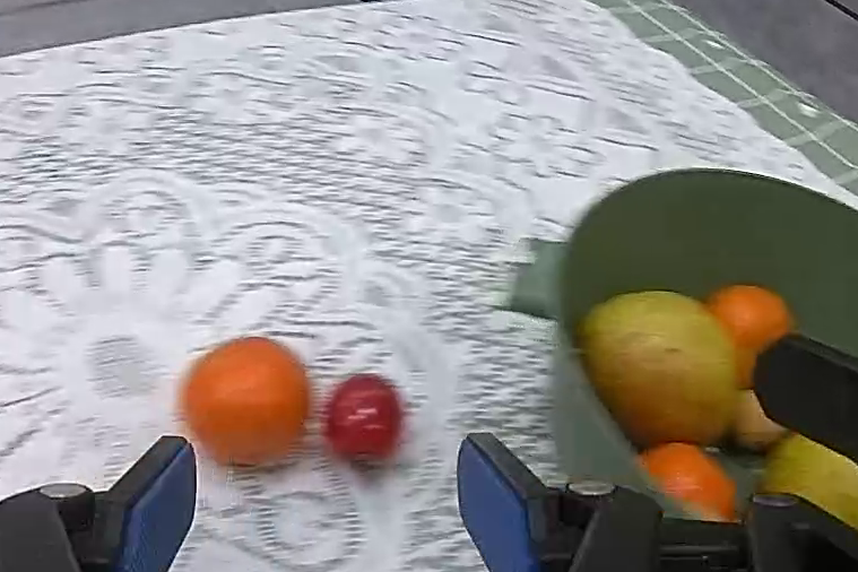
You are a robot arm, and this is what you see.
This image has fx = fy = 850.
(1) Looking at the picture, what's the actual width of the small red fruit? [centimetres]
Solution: 2.9
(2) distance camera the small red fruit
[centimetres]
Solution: 29.1
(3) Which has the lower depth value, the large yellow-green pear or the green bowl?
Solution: large yellow-green pear
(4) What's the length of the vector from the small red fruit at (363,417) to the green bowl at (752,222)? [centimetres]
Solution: 18.5
